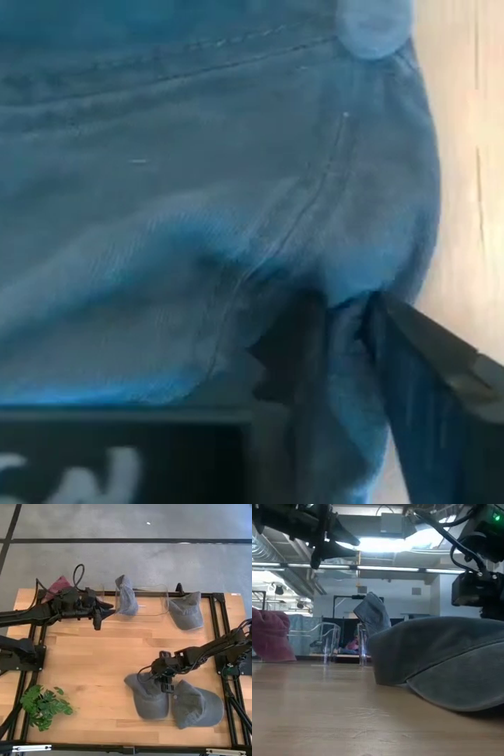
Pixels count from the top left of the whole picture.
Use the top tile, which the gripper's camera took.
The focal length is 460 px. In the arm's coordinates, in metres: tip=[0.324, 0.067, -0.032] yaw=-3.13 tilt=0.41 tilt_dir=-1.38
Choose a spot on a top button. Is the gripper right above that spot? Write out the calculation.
Top button: pixel (374, 21)
Going straight down, the gripper lands at: (347, 327)
Gap right in the image: about 0.006 m
Gap up in the image: about 0.068 m
Image right, in the arm's axes = (cos(yaw), sin(yaw)) = (cos(-3.13), sin(-3.13)) = (-1.000, -0.012)
Image up, in the arm's axes = (-sin(yaw), cos(yaw)) = (0.012, -1.000)
Move = gap right * image right + gap up * image up = 0.006 * (-1.000, -0.012) + 0.068 * (0.012, -1.000) = (-0.005, -0.068) m
New position = tip + move = (0.324, 0.067) + (-0.005, -0.068) = (0.319, -0.001) m
Distance to move = sqrt((-0.005)^2 + (-0.068)^2) = 0.068 m
Lined up (within 0.02 m)? 0.068 >= 0.02, so no
